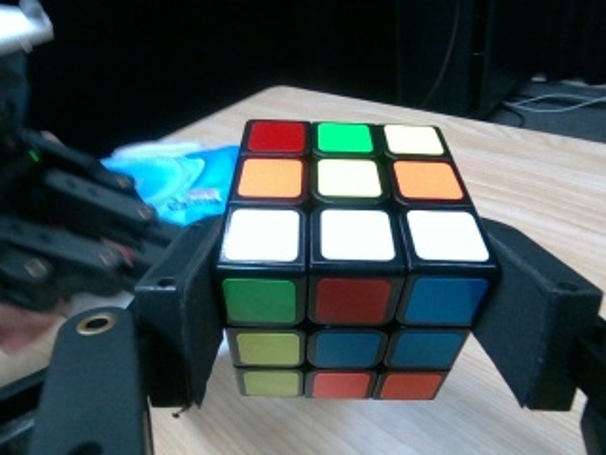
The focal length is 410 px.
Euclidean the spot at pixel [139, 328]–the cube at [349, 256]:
4 centimetres
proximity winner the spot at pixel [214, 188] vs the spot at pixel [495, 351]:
The spot at pixel [495, 351]
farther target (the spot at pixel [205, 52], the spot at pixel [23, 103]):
The spot at pixel [205, 52]
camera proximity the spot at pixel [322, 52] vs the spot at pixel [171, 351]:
The spot at pixel [171, 351]
